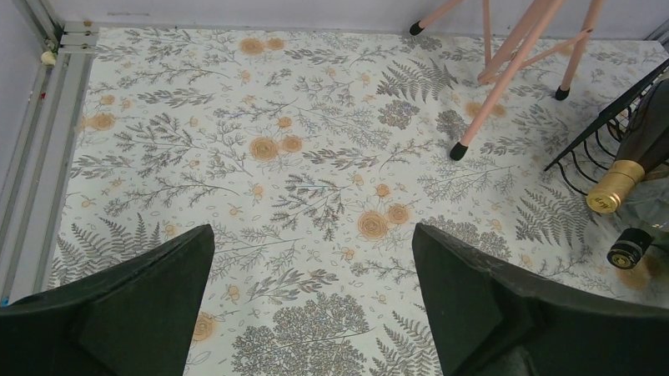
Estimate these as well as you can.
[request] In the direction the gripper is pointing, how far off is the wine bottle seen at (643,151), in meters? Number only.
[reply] 0.200
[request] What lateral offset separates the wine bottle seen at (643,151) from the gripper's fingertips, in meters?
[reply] 0.360 to the right
